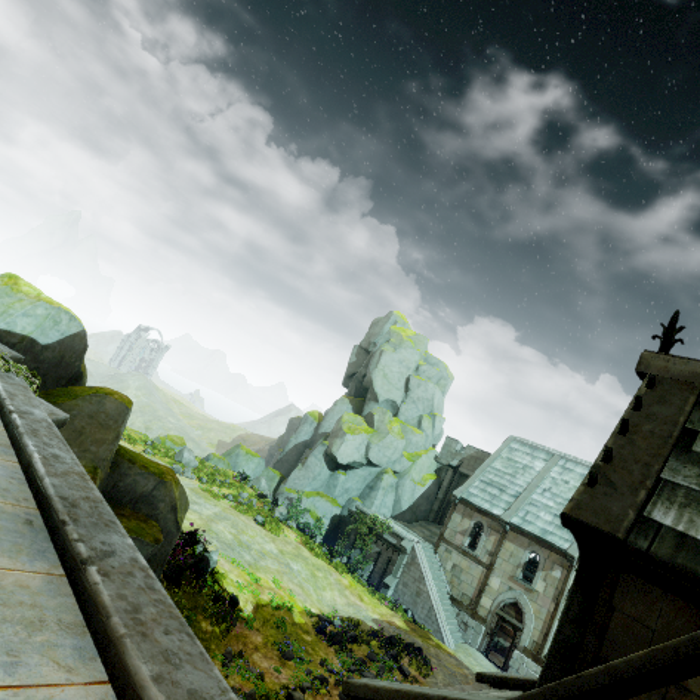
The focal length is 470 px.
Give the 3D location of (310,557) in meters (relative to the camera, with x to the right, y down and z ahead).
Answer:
(-2.24, 12.03, 28.00)

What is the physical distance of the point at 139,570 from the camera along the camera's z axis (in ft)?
14.2

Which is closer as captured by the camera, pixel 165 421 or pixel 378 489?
pixel 378 489

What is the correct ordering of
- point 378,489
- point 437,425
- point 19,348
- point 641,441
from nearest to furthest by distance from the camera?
point 641,441 < point 19,348 < point 378,489 < point 437,425

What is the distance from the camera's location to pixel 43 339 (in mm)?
13504

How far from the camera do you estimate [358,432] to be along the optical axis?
37.8 m

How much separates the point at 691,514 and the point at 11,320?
15362mm

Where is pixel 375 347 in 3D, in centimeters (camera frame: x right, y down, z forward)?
(257, -27, 4626)

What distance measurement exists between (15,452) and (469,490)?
31.0 m

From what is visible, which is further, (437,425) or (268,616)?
(437,425)

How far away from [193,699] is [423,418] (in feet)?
129

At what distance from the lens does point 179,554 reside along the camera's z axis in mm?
17861

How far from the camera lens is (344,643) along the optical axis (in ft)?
67.3

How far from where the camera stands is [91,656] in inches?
133

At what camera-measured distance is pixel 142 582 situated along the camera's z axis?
4.16 metres

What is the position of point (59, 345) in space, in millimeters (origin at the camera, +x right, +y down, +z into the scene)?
(-8345, -129, 14020)

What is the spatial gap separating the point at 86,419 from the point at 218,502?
16450mm

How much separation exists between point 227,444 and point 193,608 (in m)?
60.6

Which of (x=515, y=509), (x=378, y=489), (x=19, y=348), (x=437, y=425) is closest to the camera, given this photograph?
(x=19, y=348)

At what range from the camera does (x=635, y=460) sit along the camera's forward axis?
258 inches

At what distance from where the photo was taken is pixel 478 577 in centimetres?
3000

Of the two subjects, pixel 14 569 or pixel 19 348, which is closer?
pixel 14 569

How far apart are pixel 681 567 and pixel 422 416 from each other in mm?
36326
